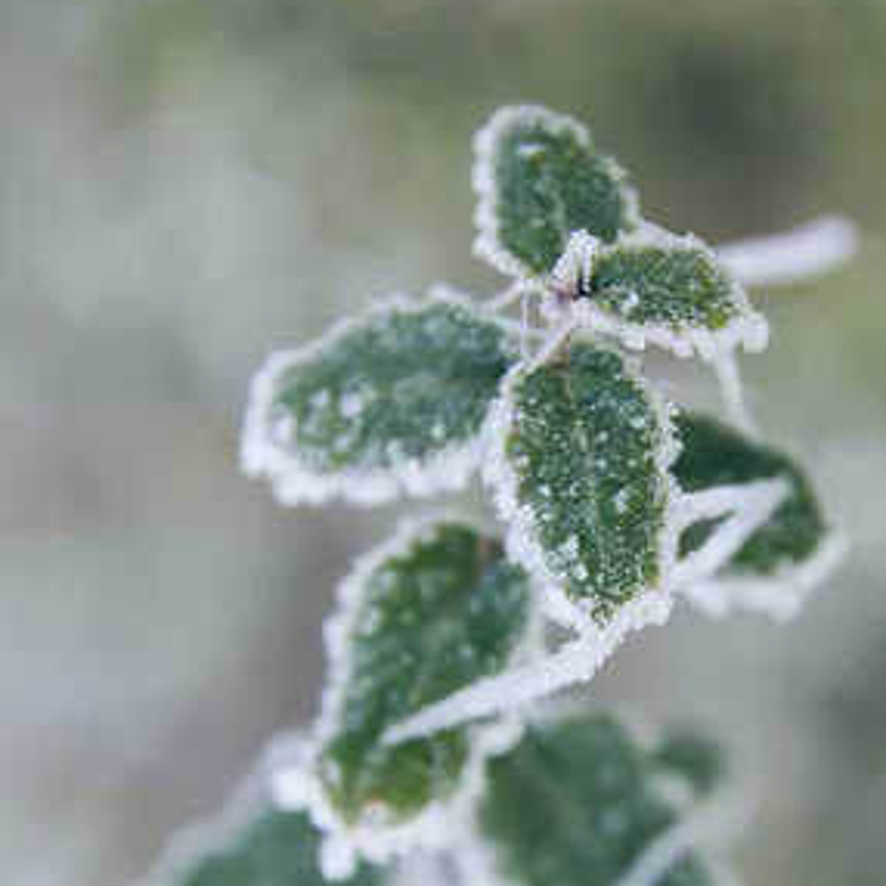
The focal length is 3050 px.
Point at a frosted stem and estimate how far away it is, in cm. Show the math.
Pixel: (506, 689)
Edge pixels: (385, 741), (614, 645)
Size in the image = sqrt((614 - 385)^2 + (741 - 645)^2) = 248 px
Real size: about 1.4 cm
Distance from the camera = focal length * real size / size in the image = 3050 * 1.4 / 248 = 17.2 cm
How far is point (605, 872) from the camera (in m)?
0.200
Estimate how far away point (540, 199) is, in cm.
17.1
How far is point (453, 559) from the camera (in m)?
0.185
